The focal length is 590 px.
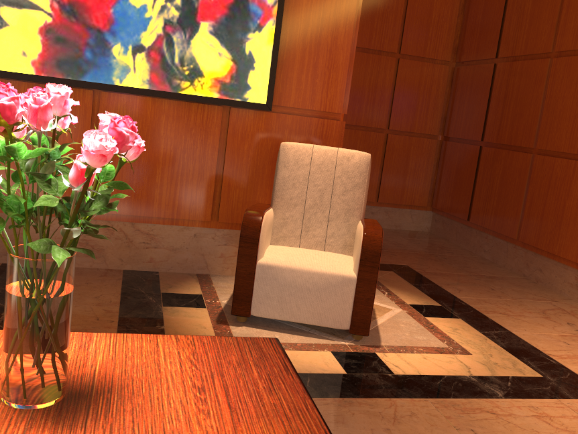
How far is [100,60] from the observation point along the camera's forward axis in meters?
3.48

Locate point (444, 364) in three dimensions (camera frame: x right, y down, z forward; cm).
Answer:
(77, 73, 298)

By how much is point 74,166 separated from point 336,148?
2.61 metres

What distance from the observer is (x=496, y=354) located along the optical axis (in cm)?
321

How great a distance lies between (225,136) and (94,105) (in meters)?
0.83

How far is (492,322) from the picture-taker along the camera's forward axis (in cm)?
375

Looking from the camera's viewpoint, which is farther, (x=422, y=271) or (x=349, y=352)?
(x=422, y=271)

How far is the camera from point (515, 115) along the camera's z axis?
5.34m

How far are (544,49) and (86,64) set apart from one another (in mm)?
3734

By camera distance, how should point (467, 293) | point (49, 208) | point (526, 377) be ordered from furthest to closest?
point (467, 293) > point (526, 377) > point (49, 208)

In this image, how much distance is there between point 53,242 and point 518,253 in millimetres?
4896

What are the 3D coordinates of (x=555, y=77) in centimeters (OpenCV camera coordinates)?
(218, -114, 487)

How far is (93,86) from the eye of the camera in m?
3.49

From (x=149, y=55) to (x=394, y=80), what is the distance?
136 inches

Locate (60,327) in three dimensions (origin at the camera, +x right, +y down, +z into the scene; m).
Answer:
(-0.42, 0.20, 1.09)

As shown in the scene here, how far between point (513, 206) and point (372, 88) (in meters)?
1.95

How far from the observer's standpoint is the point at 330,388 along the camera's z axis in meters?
2.56

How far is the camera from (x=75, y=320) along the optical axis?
2.92 metres

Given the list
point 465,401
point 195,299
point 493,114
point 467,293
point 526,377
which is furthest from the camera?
point 493,114

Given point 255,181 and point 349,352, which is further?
point 255,181

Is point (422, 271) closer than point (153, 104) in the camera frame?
No

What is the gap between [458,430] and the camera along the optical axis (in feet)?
7.67

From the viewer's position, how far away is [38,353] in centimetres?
108
